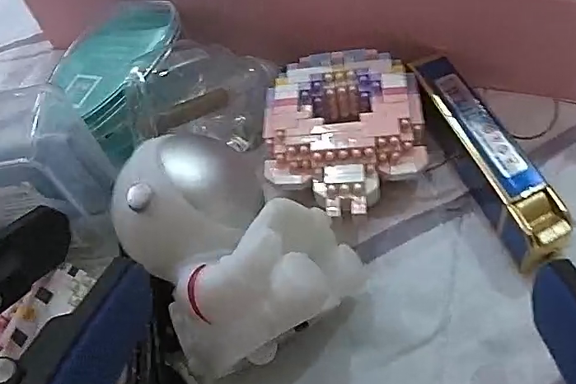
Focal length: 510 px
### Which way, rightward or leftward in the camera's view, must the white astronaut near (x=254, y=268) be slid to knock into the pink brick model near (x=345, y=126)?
rightward

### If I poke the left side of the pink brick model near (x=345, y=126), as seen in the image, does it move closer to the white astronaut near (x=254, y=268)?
no

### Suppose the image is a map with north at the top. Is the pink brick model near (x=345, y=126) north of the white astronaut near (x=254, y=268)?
yes

